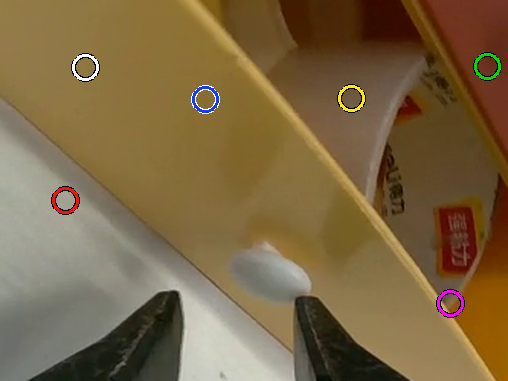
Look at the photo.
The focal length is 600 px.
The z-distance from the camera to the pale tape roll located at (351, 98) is 15.3 cm.
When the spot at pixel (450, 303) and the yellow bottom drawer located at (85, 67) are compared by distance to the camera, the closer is the yellow bottom drawer located at (85, 67).
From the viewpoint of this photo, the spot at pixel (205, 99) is 11.6 cm away.
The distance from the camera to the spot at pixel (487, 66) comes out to 14.1 cm.
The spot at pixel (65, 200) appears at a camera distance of 15.3 cm.
